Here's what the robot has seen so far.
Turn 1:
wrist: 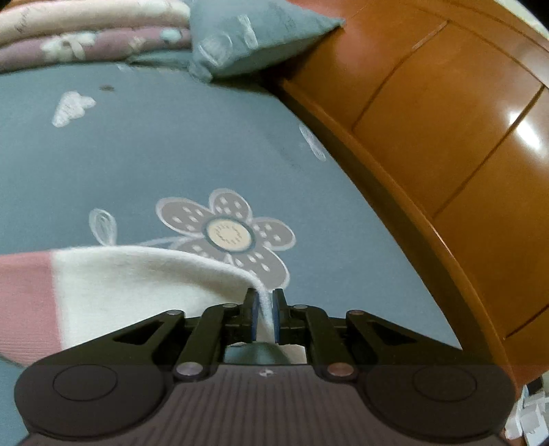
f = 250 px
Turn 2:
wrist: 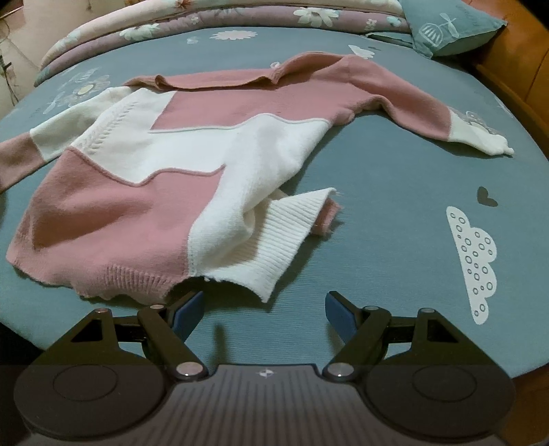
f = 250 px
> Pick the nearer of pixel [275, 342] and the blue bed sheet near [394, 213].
pixel [275, 342]
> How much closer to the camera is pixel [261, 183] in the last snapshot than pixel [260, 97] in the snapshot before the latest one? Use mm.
459
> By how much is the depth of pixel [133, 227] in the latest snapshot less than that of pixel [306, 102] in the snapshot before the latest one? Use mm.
370
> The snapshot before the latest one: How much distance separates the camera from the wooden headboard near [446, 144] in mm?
337
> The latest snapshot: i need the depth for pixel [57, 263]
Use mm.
186
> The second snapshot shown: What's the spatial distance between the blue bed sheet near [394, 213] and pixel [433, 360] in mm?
200
